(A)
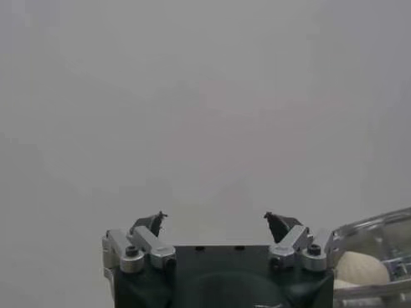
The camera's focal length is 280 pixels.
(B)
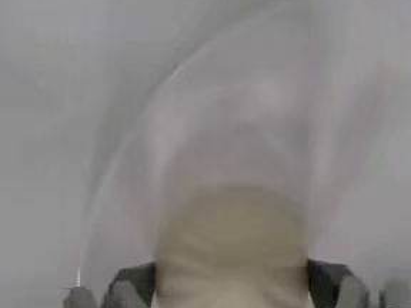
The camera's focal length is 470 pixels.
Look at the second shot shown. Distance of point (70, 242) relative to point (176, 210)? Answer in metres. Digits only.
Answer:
0.063
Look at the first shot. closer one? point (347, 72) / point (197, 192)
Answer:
point (197, 192)
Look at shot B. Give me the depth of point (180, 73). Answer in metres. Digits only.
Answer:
0.236
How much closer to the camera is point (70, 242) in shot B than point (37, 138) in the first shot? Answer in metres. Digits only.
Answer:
0.343
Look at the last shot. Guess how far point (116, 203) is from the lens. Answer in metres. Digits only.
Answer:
0.234
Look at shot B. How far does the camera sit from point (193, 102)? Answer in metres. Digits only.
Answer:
0.239
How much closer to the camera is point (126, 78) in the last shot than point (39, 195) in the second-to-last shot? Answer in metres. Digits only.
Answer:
0.318
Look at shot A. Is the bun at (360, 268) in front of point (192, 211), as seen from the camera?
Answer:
yep
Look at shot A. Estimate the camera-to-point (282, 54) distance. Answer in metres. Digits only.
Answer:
0.741
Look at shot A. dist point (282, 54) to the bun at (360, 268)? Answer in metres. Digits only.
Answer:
0.554
